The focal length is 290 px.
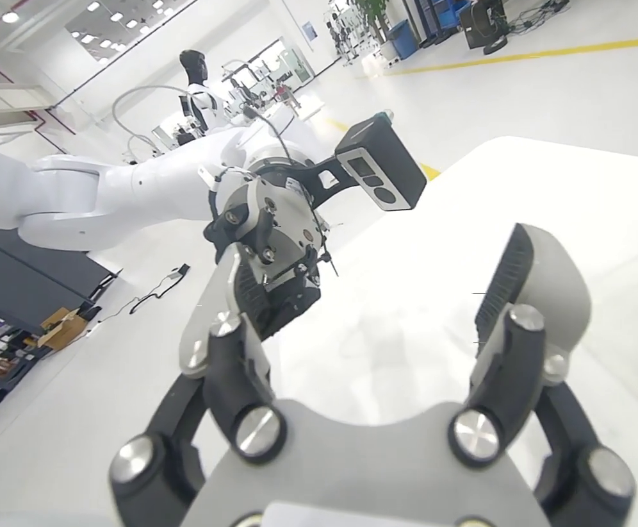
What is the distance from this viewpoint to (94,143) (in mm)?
6339

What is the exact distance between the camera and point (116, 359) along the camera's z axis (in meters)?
2.825

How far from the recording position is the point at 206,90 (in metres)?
2.409

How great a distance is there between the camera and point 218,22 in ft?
17.814

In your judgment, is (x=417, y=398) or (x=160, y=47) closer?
(x=417, y=398)

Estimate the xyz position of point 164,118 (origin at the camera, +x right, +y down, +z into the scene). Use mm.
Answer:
(-2879, -2843, 5817)

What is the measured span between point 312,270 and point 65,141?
808.5 centimetres

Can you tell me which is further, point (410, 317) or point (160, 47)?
point (160, 47)

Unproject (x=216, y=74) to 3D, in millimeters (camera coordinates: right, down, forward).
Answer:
(-1960, -3738, 5640)

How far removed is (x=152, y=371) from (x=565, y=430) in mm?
2625

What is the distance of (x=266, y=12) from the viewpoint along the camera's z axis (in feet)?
17.461

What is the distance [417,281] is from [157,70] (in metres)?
7.352

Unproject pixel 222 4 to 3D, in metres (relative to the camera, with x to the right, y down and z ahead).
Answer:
(-1.789, -4.944, 5.288)

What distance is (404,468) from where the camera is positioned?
0.178 feet

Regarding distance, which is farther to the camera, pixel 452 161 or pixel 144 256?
pixel 144 256

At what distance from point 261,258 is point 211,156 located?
19.8 cm

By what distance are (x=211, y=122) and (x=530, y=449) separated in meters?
2.822

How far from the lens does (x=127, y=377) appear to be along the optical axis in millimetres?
2463

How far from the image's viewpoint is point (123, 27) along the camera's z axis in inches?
217.75

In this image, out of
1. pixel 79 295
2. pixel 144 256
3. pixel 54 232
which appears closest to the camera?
pixel 54 232

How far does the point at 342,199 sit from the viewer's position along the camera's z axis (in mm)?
2313

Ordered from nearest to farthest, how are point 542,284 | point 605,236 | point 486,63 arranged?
point 542,284, point 605,236, point 486,63

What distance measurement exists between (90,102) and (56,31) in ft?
3.878
